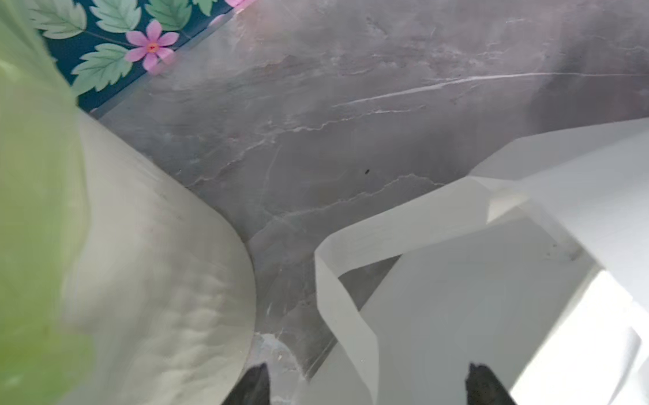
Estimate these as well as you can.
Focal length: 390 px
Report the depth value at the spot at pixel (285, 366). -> 36.7 cm
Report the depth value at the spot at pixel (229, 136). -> 44.0 cm
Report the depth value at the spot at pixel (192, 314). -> 27.4 cm
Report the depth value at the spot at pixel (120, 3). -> 43.3 cm
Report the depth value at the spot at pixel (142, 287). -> 23.1 cm
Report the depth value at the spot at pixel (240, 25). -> 47.8 cm
